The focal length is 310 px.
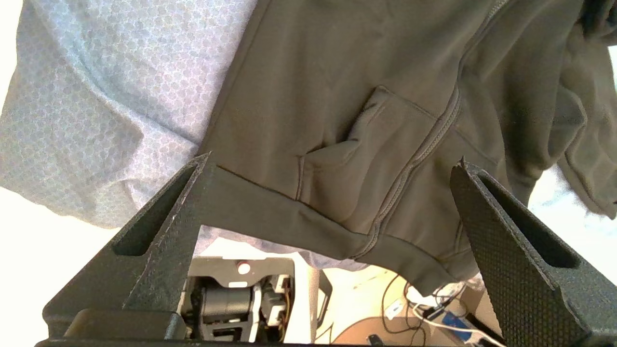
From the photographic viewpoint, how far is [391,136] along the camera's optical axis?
0.908ft

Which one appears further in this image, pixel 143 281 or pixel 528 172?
pixel 528 172

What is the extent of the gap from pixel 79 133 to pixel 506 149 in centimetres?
39.6

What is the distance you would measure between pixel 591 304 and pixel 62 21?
0.876 ft

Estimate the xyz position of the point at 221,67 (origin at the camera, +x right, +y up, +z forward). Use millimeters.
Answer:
(-60, 73, 210)

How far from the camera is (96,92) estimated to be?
192 millimetres

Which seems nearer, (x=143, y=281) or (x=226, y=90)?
(x=143, y=281)

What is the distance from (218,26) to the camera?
0.650 feet

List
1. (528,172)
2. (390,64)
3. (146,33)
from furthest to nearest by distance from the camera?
(528,172), (390,64), (146,33)

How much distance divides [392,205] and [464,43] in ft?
0.527

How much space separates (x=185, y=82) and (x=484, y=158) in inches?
11.95

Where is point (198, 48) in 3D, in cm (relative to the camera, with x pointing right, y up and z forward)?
(-7.0, 8.0, 19.5)

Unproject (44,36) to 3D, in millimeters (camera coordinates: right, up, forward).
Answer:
(-163, 85, 190)

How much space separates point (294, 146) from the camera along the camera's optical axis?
242 millimetres

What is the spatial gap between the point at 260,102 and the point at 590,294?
0.627 feet

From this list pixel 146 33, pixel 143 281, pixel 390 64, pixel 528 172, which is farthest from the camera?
pixel 528 172

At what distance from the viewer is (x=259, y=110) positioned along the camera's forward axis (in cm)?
21.7

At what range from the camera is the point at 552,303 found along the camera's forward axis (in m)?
0.071

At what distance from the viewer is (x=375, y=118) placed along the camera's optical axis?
266 mm

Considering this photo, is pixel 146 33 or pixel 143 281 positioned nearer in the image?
pixel 143 281

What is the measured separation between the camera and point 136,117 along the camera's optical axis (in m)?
0.203

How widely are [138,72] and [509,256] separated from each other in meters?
0.205

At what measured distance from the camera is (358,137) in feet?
0.878
